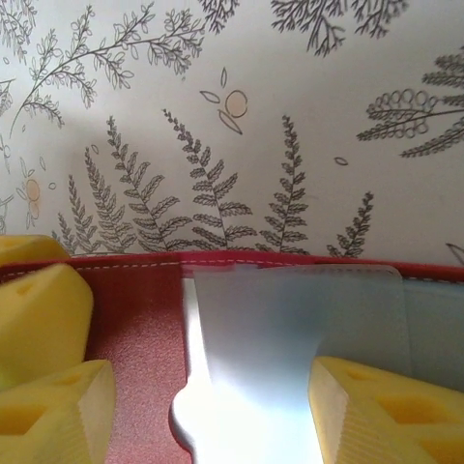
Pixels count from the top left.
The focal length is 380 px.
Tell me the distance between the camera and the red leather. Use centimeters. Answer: 12.6
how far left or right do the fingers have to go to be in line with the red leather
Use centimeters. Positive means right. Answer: -2.4
